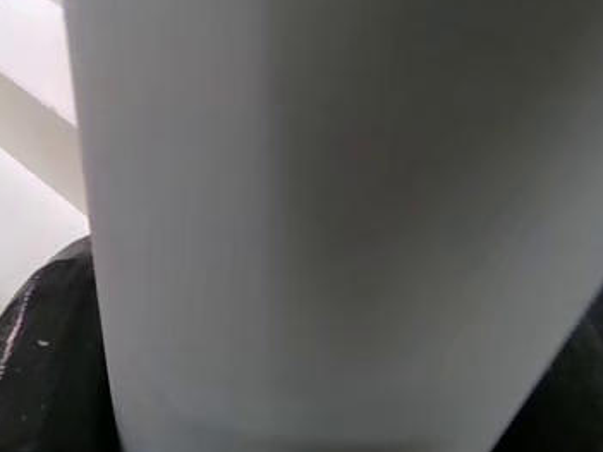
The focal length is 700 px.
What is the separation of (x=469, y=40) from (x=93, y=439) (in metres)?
0.044

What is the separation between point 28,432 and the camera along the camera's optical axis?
5.5 cm

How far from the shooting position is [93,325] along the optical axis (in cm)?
6.3

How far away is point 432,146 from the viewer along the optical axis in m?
0.051

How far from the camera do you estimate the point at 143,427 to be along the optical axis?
60 mm

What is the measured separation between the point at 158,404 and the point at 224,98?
26 millimetres

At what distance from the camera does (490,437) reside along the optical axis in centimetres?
6.4

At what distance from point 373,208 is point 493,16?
1.6cm

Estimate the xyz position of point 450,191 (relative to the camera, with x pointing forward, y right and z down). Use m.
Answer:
(0.053, 0.011, -0.003)

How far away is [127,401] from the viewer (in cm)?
6.1

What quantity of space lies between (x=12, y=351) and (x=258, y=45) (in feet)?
0.115

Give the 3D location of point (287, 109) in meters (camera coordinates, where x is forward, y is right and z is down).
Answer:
(0.050, -0.001, -0.008)

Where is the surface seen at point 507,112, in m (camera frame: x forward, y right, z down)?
(0.051, 0.014, -0.008)

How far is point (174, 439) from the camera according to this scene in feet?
0.192

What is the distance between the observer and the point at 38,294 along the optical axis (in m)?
0.065

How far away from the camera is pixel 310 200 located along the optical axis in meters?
0.053

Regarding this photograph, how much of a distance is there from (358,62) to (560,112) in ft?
0.049
